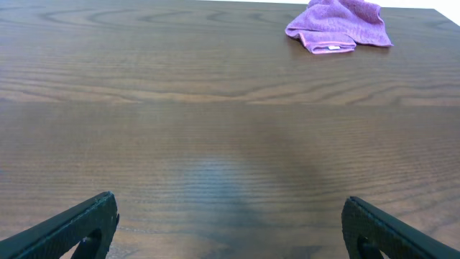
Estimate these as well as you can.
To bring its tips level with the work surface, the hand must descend 12 centimetres.
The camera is 22 centimetres above the work surface.
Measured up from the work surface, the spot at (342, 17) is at 2 centimetres.
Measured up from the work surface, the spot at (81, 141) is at 0 centimetres.
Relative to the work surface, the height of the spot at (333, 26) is 2 centimetres.
